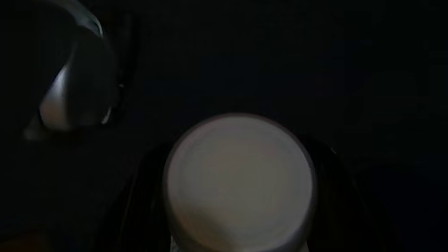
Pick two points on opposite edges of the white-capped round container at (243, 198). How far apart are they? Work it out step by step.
Actual size ≈ 3.1 cm
Edges: (164, 198), (315, 198)
Size in pixels = 315 - 164 = 151 px
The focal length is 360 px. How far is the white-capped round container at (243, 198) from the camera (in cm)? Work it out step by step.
Depth = focal length · actual size / size in pixels = 360 · 3.1 / 151 = 7.4 cm
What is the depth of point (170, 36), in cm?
60.3
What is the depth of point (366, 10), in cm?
62.9
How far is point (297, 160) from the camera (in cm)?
7.7
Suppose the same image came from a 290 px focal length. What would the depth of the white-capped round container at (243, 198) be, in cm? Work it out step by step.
Depth = focal length · actual size / size in pixels = 290 · 3.1 / 151 = 6.0 cm
